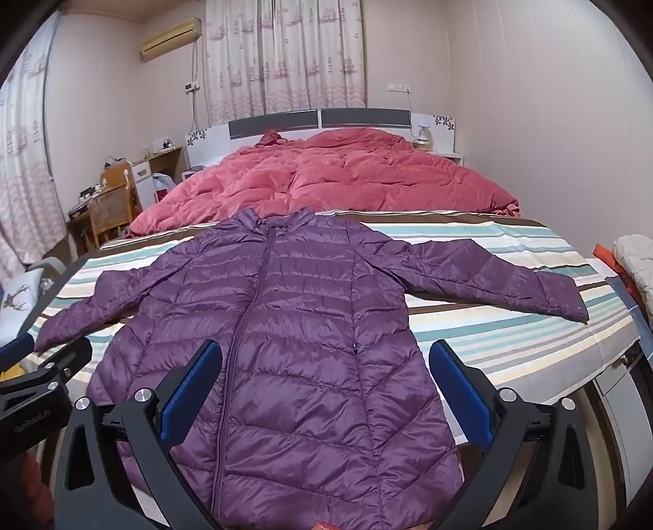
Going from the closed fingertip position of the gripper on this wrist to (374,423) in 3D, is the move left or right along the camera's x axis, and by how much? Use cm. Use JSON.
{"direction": "right", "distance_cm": 4.2}

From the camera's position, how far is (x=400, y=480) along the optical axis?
155mm

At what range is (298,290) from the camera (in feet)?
1.174

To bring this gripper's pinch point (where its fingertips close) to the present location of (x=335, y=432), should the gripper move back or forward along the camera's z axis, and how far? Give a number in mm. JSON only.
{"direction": "forward", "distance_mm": 65}

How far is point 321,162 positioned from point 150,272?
976 millimetres

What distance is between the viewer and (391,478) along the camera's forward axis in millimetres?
158

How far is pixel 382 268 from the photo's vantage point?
0.396 metres

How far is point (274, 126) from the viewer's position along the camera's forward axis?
6.928ft

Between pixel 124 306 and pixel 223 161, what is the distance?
1487 mm

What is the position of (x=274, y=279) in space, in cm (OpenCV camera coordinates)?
(-8.2, 1.1, 38.8)

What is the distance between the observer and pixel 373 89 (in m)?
2.009

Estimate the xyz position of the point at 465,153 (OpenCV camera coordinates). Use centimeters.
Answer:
(141.4, -121.4, 208.8)

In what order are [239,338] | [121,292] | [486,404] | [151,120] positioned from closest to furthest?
[486,404] → [239,338] → [121,292] → [151,120]

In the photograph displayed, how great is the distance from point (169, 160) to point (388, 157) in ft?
7.790

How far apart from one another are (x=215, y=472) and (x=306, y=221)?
0.486 m

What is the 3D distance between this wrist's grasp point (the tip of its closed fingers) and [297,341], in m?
0.151

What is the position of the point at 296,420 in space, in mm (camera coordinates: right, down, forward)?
(-28, 135, 202)

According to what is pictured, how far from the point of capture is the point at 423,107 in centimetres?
208.3

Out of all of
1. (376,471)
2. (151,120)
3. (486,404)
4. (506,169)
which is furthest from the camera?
(151,120)

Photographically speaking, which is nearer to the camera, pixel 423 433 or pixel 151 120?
pixel 423 433

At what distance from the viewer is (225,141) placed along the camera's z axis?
2.159 m

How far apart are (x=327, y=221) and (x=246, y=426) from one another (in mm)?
429

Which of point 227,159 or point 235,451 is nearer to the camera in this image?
point 235,451

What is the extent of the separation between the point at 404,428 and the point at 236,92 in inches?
108.61

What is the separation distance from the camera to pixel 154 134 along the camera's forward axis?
2.064 metres

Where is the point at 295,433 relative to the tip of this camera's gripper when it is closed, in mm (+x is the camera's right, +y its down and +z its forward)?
(-29, 110, 65)
